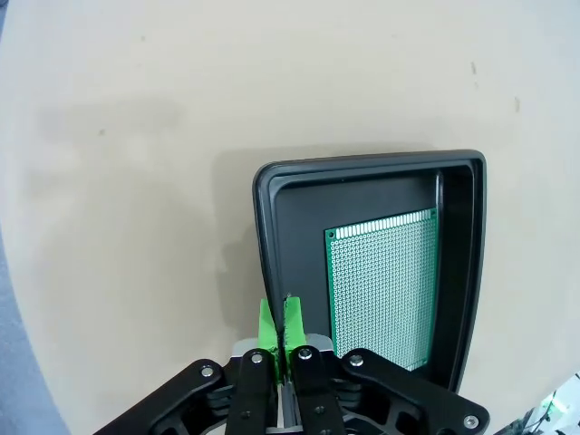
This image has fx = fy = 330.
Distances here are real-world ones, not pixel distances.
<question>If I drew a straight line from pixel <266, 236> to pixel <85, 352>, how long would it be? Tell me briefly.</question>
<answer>About 14.5 cm, straight-line.</answer>
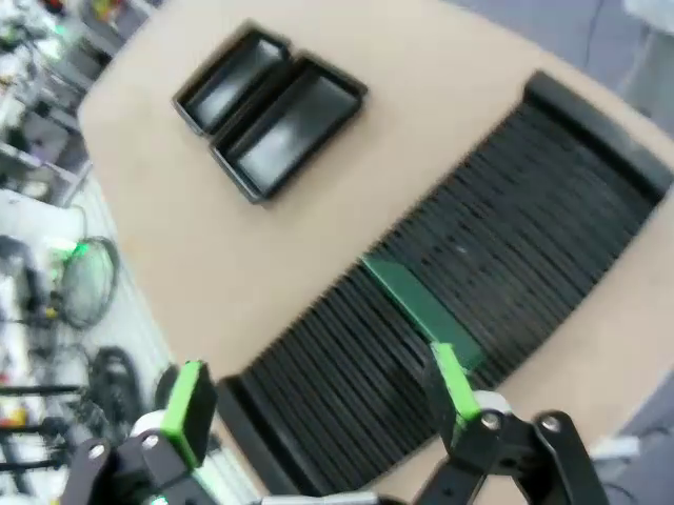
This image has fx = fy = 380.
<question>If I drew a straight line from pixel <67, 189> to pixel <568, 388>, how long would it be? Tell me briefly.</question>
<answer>About 301.7 cm, straight-line.</answer>
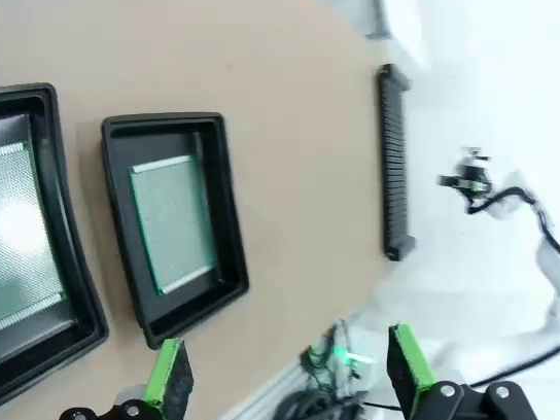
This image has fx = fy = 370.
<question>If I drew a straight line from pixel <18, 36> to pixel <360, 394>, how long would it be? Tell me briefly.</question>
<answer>About 121.6 cm, straight-line.</answer>
